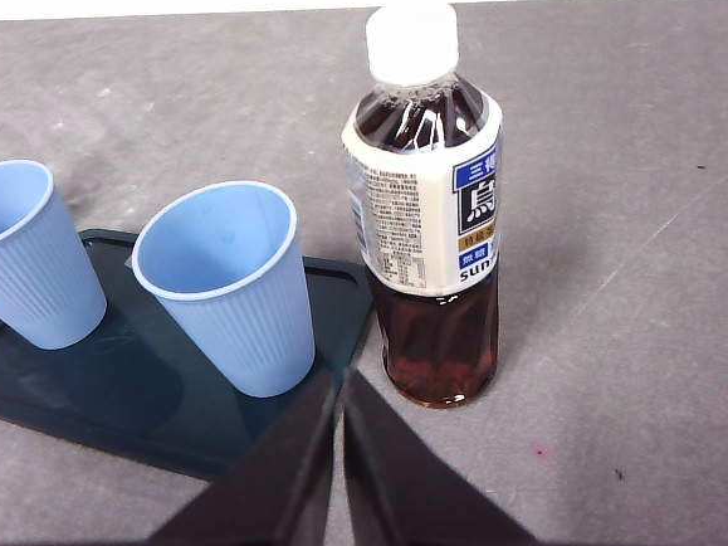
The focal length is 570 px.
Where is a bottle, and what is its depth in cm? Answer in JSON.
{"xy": [421, 137], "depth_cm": 19.6}
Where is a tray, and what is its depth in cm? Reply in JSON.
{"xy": [133, 391], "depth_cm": 34.8}
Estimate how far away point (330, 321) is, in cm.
36.2
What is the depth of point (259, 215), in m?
0.313
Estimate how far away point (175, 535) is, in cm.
6.6
